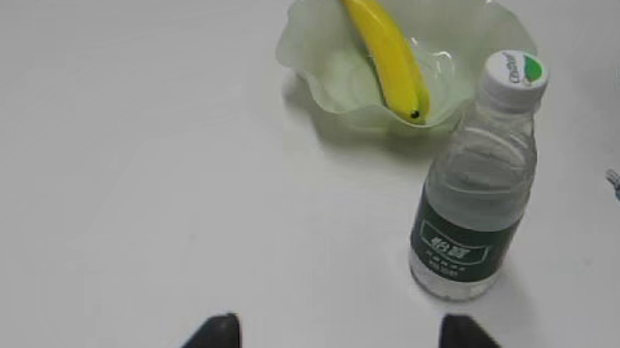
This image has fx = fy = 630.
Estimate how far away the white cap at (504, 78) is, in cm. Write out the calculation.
Real size ~ 3.0 cm
Opposite edges: (482, 71), (542, 91)
Size in pixels = sqrt((542 - 482)**2 + (91 - 71)**2) = 63 px
Distance from the camera = focal length * real size / size in pixels = 630 * 3.0 / 63 = 30.0 cm
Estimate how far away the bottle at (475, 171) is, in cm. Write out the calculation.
Real size ~ 5.2 cm
Opposite edges: (439, 156), (529, 194)
Size in pixels = sqrt((529 - 439)**2 + (194 - 156)**2) = 98 px
Distance from the camera = focal length * real size / size in pixels = 630 * 5.2 / 98 = 33.4 cm
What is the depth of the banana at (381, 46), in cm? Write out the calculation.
Real size ~ 3.2 cm
Opposite edges: (369, 52), (403, 36)
Size in pixels = sqrt((403 - 369)**2 + (52 - 36)**2) = 38 px
Distance from the camera = focal length * real size / size in pixels = 630 * 3.2 / 38 = 53.1 cm
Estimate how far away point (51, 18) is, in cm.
62.1
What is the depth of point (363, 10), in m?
0.57
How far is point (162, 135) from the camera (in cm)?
51.4
